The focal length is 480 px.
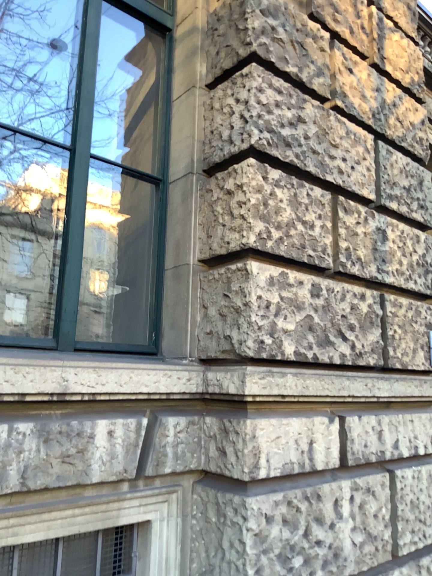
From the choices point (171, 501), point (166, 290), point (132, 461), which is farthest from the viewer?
point (166, 290)

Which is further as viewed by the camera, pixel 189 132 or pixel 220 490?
pixel 189 132

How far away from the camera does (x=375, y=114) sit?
3168mm

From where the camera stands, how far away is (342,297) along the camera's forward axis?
2617 millimetres

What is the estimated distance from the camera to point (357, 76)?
3.09 m

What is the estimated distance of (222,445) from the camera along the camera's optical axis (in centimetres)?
211

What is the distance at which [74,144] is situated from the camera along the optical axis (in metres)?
2.36

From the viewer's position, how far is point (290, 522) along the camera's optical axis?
6.90 ft

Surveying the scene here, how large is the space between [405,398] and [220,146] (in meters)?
1.80

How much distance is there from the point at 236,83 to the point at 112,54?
2.27 m

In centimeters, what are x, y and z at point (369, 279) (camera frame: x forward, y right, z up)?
(282, 91, 2)

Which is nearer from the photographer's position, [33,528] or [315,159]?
[33,528]

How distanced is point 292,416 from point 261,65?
1789 millimetres

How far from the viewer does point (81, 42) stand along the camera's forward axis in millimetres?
2506

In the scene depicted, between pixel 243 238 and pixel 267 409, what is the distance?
32.7 inches

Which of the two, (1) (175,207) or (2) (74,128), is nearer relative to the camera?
(2) (74,128)

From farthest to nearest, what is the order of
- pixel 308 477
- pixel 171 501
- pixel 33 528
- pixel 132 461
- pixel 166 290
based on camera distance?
1. pixel 166 290
2. pixel 308 477
3. pixel 171 501
4. pixel 132 461
5. pixel 33 528

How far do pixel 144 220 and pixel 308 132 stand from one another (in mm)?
1346

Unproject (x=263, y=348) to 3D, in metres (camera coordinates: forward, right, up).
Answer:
(2.21, 0.22, -0.31)

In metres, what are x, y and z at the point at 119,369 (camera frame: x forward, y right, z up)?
(2.01, -0.40, -0.37)

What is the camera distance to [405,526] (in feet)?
8.78

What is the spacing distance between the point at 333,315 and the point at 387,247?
2.50 feet

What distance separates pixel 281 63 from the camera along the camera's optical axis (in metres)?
2.53
